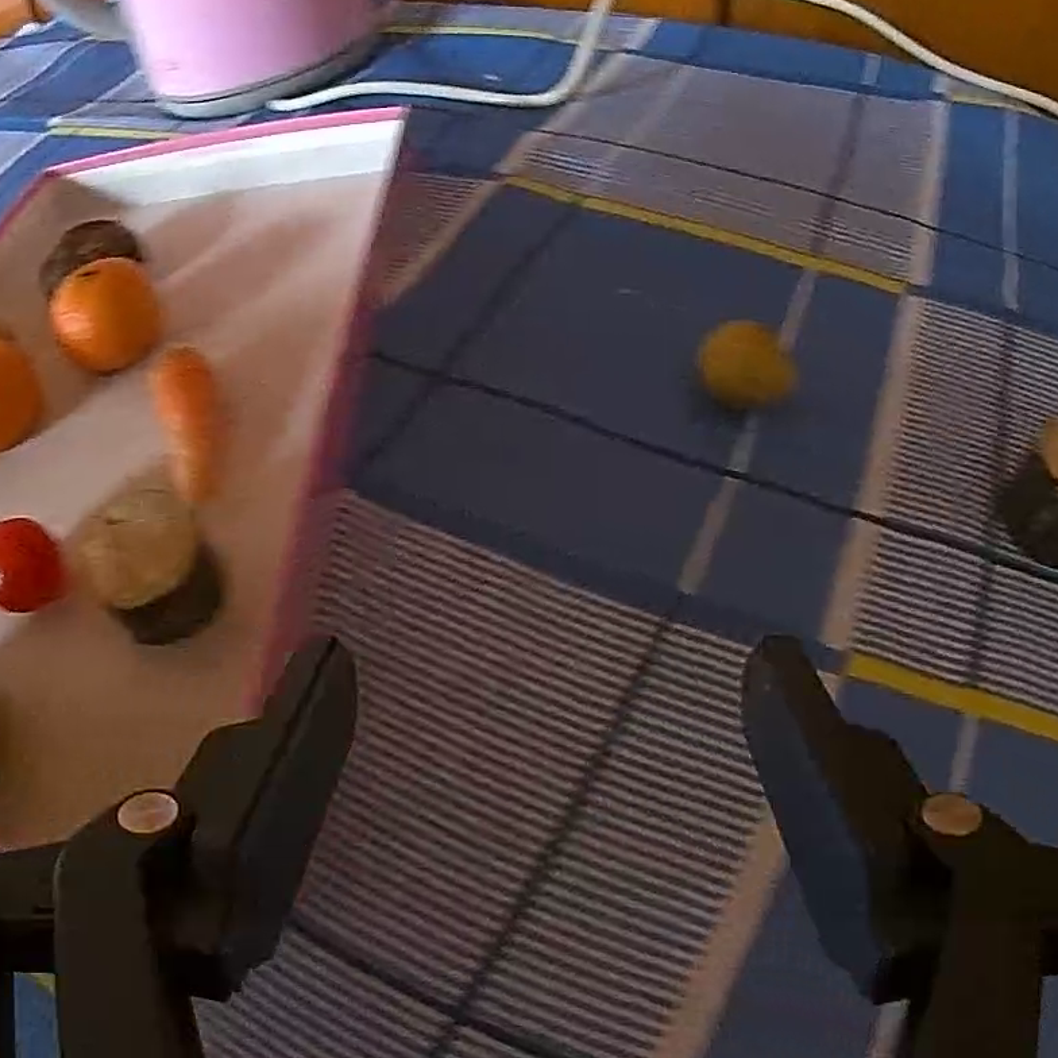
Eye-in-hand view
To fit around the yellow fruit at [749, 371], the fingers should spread 28 mm.
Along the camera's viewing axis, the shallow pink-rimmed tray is 316 mm out.
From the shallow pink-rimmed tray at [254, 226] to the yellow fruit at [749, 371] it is 208 mm.
